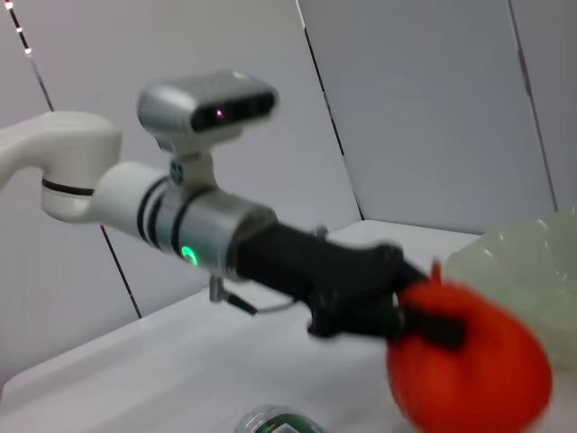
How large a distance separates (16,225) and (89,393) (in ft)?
0.91

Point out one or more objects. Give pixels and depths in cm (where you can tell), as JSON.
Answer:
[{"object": "plate", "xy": [527, 257], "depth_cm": 50.7}, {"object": "orange", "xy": [477, 370]}]

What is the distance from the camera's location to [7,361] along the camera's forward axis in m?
0.75

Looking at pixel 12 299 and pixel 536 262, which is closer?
pixel 536 262

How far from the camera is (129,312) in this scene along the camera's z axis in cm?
81.6

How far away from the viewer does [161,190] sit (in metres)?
0.39

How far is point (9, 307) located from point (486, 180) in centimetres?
64.4

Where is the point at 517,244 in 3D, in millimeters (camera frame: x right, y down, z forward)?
(207, 24, 511)

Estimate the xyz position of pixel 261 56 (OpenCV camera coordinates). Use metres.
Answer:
(-0.052, -0.250, 0.847)

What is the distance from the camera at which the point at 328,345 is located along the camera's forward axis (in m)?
0.53

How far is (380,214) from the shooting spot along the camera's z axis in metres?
0.89

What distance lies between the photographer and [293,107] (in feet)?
2.87

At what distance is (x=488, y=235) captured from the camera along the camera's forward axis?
1.688ft

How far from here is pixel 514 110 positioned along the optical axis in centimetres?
57.3

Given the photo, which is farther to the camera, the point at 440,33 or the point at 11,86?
the point at 11,86

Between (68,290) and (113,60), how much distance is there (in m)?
0.33

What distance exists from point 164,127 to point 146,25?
19.74 inches
